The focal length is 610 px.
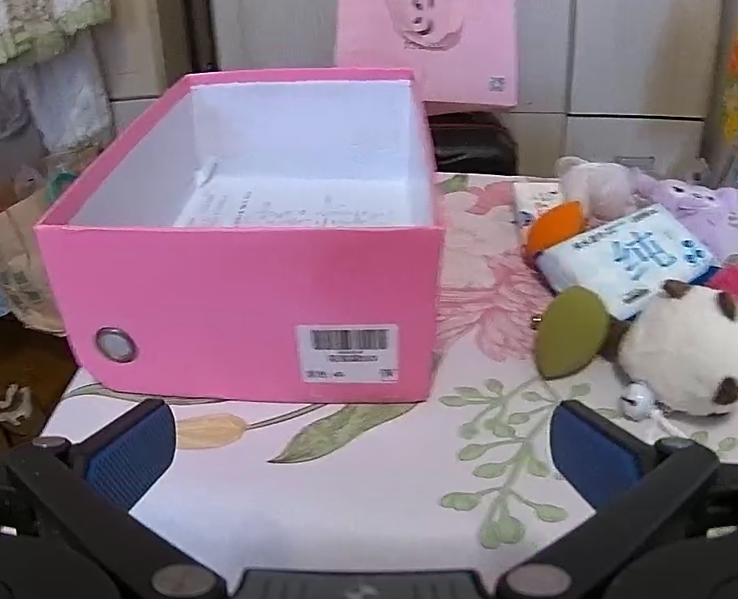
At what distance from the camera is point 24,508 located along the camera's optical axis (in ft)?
0.26

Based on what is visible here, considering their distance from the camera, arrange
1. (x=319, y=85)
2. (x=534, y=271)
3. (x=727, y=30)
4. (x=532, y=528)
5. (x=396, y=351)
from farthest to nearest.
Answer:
(x=727, y=30) → (x=319, y=85) → (x=534, y=271) → (x=396, y=351) → (x=532, y=528)

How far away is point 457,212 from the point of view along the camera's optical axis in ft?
1.66

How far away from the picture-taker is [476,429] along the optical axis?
0.31 meters

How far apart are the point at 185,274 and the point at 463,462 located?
0.17 metres

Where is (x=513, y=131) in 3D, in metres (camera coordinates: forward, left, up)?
(1.178, -0.297, 0.340)

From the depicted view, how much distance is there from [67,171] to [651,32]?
1.23 meters

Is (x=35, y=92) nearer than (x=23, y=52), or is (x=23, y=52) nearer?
(x=23, y=52)

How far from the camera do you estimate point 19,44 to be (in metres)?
0.87

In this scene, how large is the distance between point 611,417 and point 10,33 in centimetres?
105.3

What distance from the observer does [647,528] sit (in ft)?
0.23

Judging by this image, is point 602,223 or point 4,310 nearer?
point 602,223

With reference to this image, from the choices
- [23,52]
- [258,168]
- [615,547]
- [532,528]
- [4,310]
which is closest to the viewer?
[615,547]

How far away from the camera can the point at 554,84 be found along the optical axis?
111.8cm

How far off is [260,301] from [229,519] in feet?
0.35

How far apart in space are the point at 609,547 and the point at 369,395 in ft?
0.85

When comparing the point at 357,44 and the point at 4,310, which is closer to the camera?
the point at 357,44

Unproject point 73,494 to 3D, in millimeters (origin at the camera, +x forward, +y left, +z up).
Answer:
(78, 43, -29)

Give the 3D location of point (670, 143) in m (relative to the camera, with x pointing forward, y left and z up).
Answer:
(1.184, -0.666, 0.334)

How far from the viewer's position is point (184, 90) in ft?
1.59

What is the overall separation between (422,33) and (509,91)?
178mm

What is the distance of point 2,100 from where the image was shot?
1165 millimetres

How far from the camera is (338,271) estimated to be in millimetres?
273
